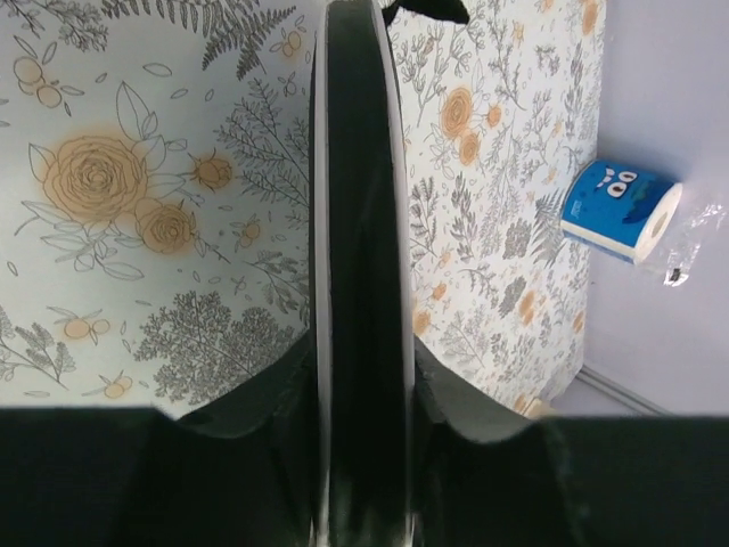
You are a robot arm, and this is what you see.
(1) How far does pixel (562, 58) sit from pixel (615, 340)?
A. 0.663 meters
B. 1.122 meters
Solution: A. 0.663 meters
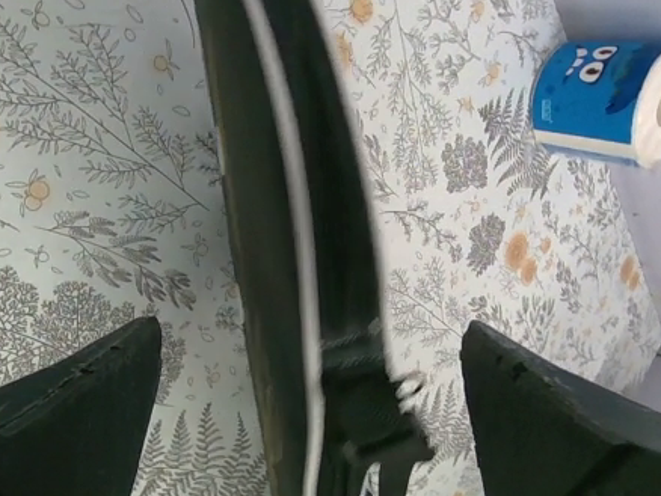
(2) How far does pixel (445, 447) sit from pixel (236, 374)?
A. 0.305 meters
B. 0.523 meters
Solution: A. 0.305 meters
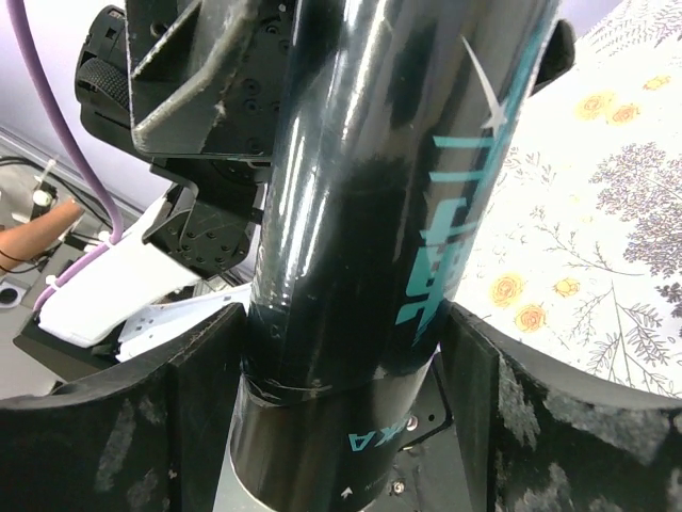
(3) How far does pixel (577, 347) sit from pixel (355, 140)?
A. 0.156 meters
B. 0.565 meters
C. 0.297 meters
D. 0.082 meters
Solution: C. 0.297 meters
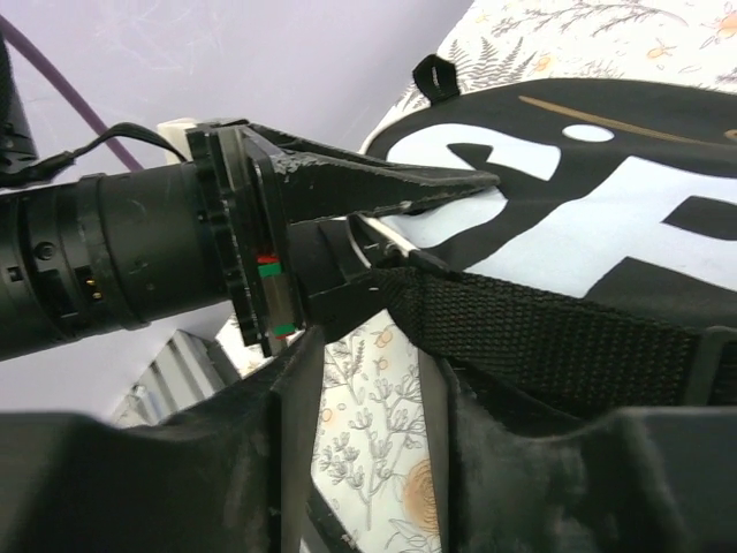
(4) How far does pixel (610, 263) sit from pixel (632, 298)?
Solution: 0.013 meters.
